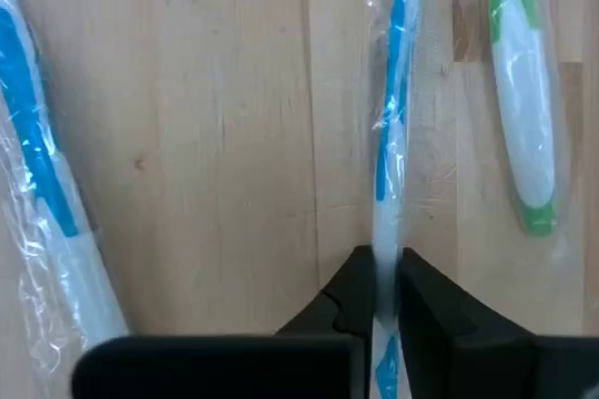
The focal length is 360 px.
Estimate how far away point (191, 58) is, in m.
0.089
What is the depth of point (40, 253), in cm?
8.7
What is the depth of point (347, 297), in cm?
7.3
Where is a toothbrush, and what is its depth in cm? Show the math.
Position in the image: (516, 23)
Endpoints: (502, 120), (552, 113)
Size in the image = √((552 - 502)² + (120 - 113)²) = 50 px
Real size ≈ 1.4 cm
Distance from the camera = focal length · real size / size in the image = 360 · 1.4 / 50 = 10.1 cm
